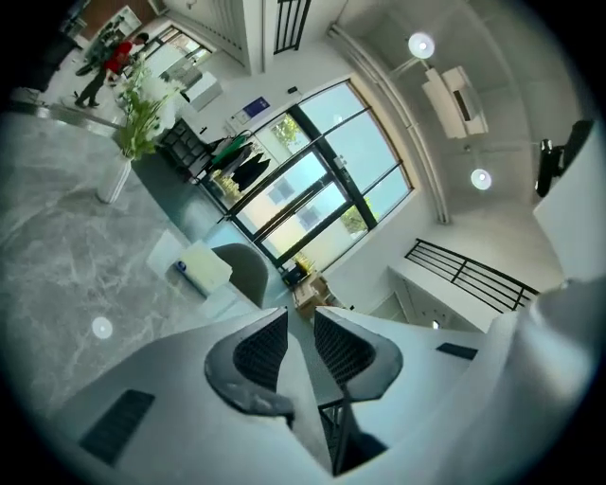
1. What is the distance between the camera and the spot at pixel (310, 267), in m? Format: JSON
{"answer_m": 3.492}
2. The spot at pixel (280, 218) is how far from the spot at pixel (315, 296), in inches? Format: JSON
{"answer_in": 73.6}
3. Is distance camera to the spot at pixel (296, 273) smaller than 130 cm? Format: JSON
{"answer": false}
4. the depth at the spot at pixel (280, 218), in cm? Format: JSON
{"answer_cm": 322.9}
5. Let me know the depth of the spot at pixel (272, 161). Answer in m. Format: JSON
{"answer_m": 2.742}
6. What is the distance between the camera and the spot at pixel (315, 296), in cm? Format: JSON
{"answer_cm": 273.9}
